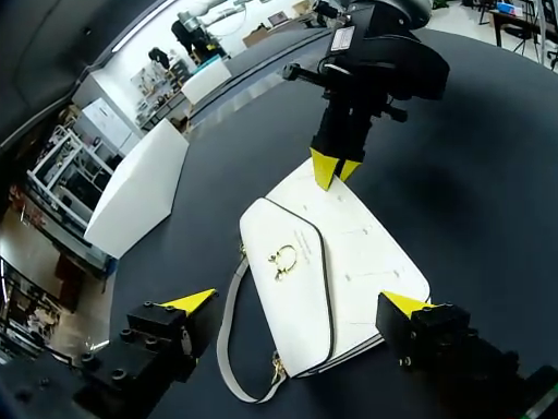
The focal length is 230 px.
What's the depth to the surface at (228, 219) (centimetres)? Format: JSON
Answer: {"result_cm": 39.7}
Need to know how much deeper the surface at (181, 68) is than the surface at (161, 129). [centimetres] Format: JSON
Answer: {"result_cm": 352.5}
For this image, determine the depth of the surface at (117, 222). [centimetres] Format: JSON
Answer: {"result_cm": 51.9}
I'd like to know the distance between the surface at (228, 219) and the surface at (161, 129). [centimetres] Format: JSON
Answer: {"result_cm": 51.1}
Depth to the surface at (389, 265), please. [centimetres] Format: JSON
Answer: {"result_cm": 15.9}
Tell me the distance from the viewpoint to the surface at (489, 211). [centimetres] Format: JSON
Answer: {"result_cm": 17.3}
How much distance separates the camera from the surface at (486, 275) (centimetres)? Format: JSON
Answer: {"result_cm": 14.5}
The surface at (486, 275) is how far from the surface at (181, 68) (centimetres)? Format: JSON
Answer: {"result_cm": 576.4}
